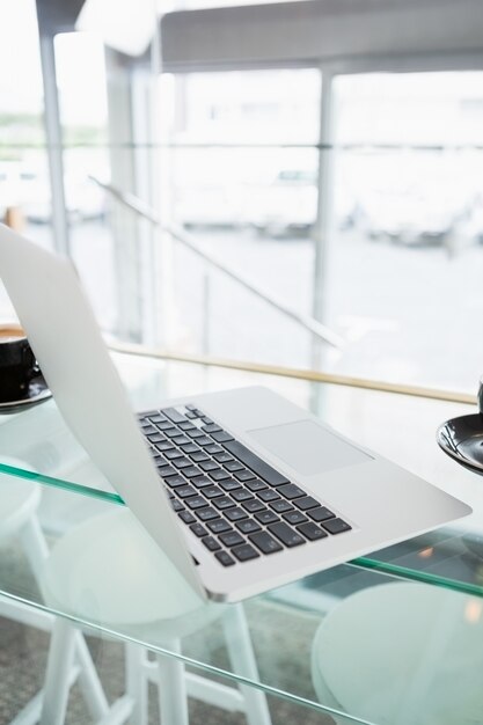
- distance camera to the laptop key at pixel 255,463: 105.8 centimetres
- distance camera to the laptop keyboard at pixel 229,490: 100.7 centimetres
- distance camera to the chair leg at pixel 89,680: 167.5 centimetres
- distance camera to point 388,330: 392.4 centimetres
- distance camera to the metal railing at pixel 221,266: 354.9 centimetres
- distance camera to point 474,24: 315.7 centimetres
